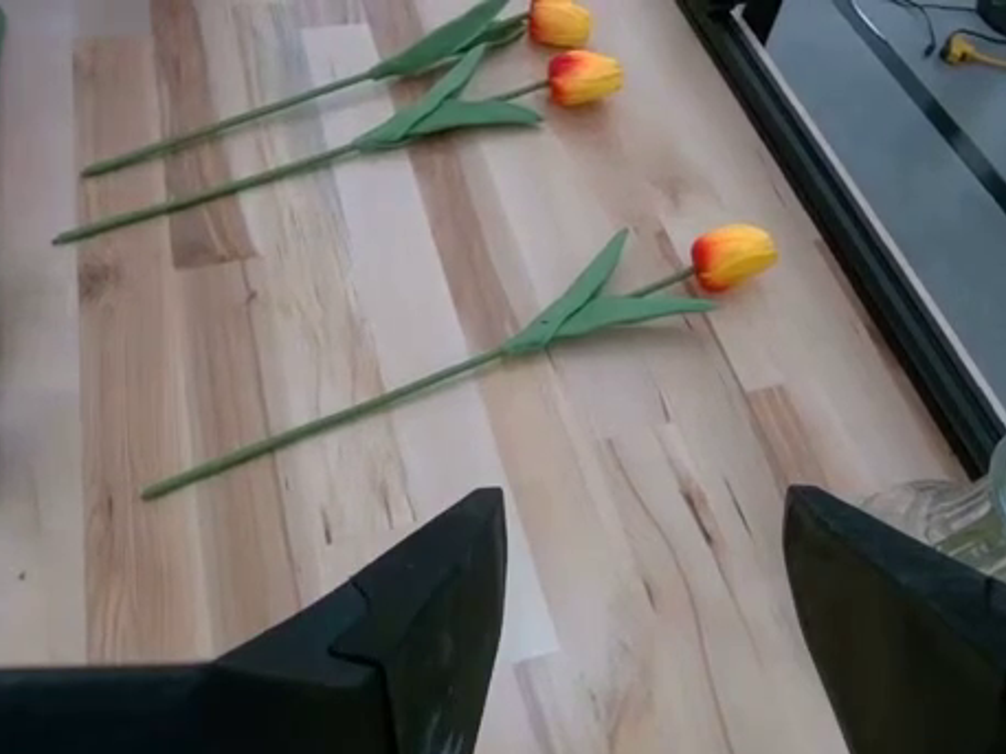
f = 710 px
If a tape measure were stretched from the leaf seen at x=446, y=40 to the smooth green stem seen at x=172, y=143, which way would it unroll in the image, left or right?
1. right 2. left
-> 2.
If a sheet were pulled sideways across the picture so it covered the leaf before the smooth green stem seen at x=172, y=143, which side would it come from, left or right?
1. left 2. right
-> 2.
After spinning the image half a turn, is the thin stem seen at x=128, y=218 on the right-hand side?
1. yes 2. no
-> 1.
